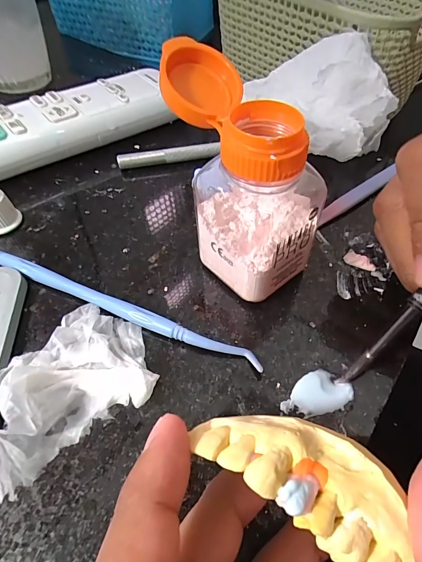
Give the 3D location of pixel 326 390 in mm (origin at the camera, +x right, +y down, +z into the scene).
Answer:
(45, 43, 120)

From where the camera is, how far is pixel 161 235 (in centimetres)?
17.8

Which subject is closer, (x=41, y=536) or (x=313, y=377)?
(x=41, y=536)

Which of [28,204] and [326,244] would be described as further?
[28,204]

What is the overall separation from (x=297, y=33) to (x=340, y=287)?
0.622 feet

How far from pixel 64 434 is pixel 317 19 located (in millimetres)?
271

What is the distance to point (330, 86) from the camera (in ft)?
0.662

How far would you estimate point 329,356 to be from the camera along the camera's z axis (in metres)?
0.130

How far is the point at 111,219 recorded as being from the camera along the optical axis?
187 millimetres

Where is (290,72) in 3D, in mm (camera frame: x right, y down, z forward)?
(52, -129, 214)

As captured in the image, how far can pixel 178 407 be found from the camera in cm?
12.0

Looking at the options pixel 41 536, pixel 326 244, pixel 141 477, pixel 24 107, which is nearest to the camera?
pixel 141 477

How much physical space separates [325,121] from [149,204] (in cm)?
11.4

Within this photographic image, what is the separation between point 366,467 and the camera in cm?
7.2

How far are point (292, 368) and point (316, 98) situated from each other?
0.164 m

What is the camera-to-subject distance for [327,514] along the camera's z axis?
65mm

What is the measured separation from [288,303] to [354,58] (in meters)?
0.155

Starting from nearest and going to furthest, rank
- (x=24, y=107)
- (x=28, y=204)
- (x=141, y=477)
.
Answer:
(x=141, y=477) → (x=28, y=204) → (x=24, y=107)

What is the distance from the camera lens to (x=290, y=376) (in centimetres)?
12.5

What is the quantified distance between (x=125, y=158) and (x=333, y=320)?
0.501 ft

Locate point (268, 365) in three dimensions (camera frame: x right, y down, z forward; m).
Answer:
(0.024, 0.035, 0.129)

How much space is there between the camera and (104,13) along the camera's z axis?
0.343 meters

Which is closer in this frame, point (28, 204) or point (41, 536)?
point (41, 536)
